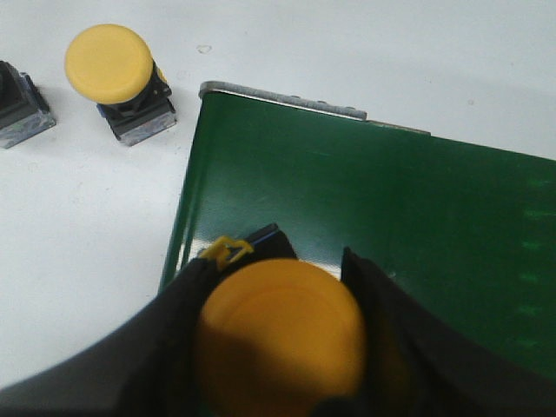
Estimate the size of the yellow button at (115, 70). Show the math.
Actual size ≈ 3.8 cm
Endpoints: (79, 34), (138, 93)
Size in pixels = √((138 − 79)² + (93 − 34)²) = 83 px
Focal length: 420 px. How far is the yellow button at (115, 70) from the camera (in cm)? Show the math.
Depth = focal length × actual size / size in pixels = 420 × 3.8 / 83 = 19.2 cm
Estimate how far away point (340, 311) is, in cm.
10.1
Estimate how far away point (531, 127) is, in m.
0.291
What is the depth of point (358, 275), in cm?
11.6
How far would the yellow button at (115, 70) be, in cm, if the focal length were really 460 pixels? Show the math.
Depth = focal length × actual size / size in pixels = 460 × 3.8 / 83 = 21.1 cm
